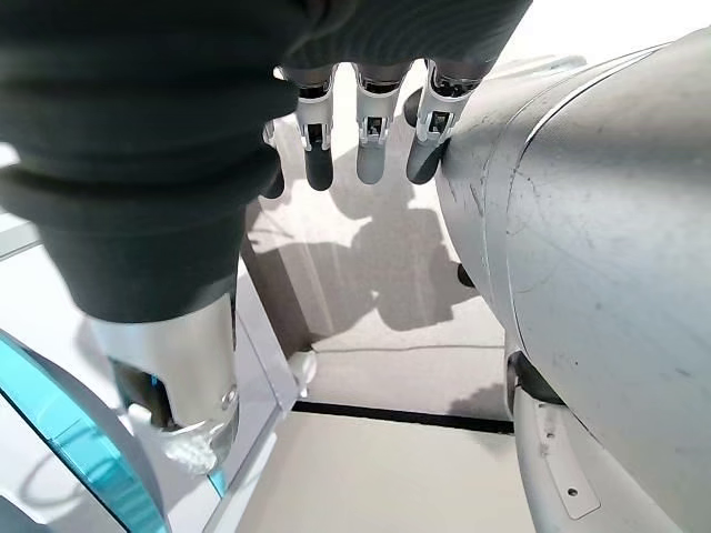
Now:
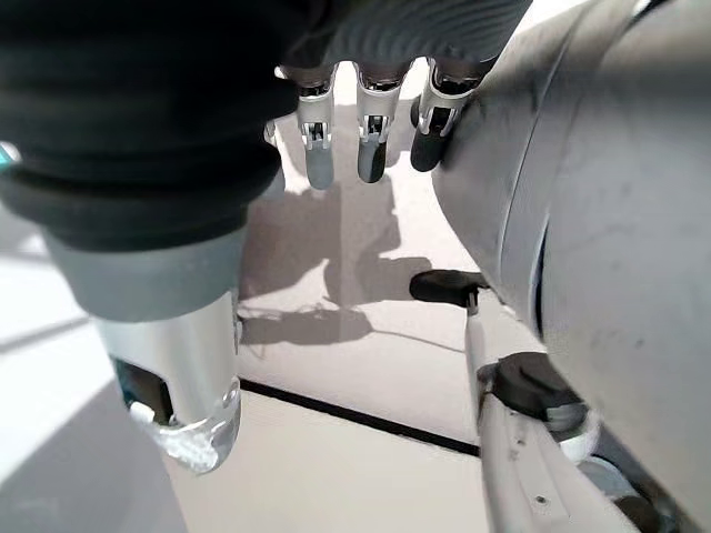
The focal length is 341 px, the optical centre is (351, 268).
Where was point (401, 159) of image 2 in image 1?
hidden
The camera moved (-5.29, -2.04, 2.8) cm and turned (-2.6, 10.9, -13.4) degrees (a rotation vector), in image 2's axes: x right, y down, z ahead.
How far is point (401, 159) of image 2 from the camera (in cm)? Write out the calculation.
Same point in image 1: hidden, so can't triangulate
Depth by eye: about 64.1 cm
